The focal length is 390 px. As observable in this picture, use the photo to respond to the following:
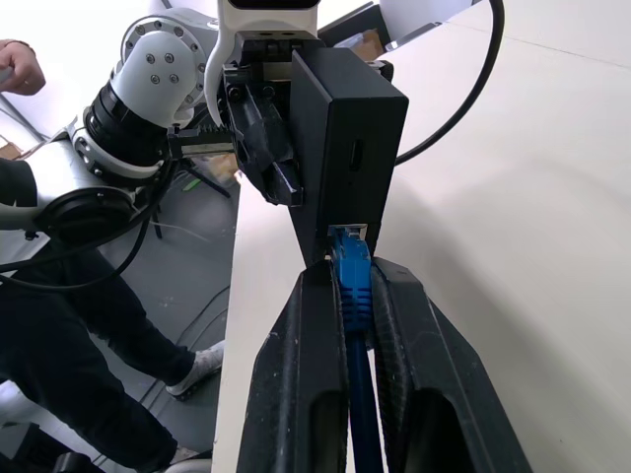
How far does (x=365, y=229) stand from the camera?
110mm

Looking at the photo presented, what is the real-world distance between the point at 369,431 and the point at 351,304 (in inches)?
0.96

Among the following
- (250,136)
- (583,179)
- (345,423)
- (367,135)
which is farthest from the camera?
(583,179)

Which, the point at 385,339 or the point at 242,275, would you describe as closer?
the point at 385,339

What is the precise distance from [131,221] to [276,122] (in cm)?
20.0

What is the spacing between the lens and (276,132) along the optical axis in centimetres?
12.3

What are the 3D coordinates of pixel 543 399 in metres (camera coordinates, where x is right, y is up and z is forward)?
(0.101, -0.071, 0.166)

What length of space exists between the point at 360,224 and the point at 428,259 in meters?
0.168

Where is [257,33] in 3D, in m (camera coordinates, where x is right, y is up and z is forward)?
(-0.022, 0.084, 0.159)

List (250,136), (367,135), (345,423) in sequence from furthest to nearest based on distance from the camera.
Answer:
(250,136) > (367,135) > (345,423)

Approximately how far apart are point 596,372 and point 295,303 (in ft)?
0.535

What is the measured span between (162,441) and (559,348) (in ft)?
3.097

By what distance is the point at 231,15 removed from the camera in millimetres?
152

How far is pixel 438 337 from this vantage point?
0.065 metres

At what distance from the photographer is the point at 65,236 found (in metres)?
0.258

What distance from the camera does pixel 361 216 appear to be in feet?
0.352

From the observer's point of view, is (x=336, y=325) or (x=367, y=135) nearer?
(x=336, y=325)

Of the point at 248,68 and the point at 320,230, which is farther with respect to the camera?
the point at 248,68

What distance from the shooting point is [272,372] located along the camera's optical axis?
6.3 cm

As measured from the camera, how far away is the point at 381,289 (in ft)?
0.252

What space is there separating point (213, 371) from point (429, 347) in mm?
1046

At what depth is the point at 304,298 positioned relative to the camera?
0.075m

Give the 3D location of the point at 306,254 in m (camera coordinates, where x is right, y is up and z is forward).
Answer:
(-0.001, -0.006, 0.120)
